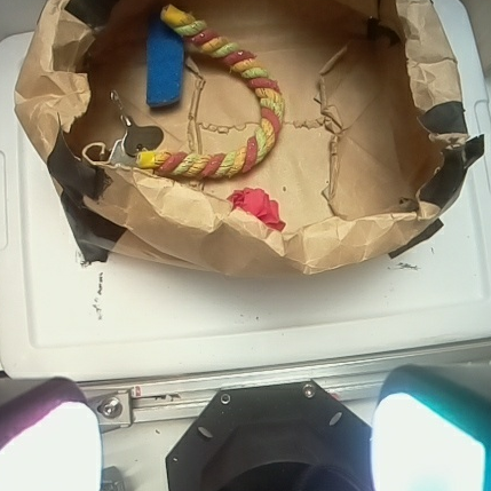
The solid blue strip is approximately 29 millimeters in width.
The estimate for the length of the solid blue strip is 64 millimeters.
